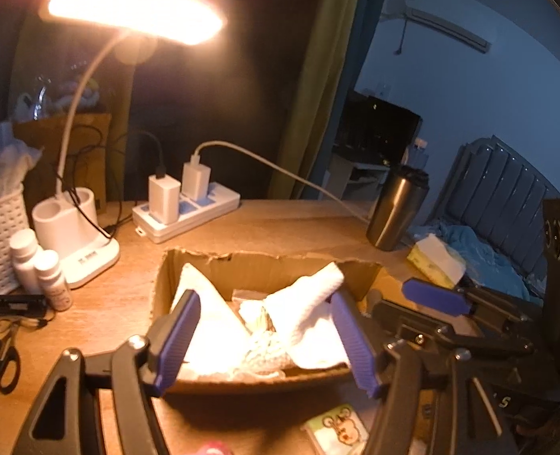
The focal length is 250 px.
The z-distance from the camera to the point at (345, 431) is 14.4 cm.
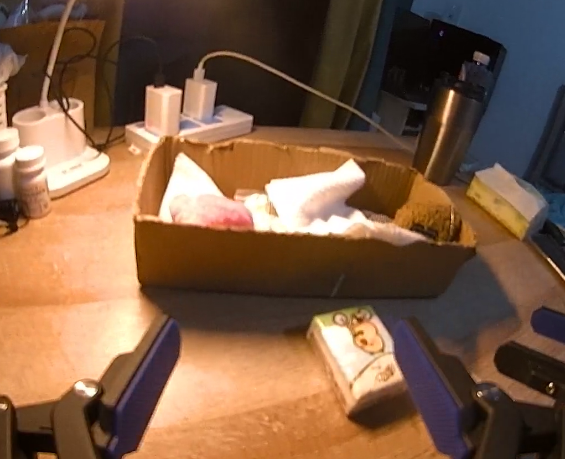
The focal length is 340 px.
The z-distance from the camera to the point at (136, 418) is 7.3 cm.
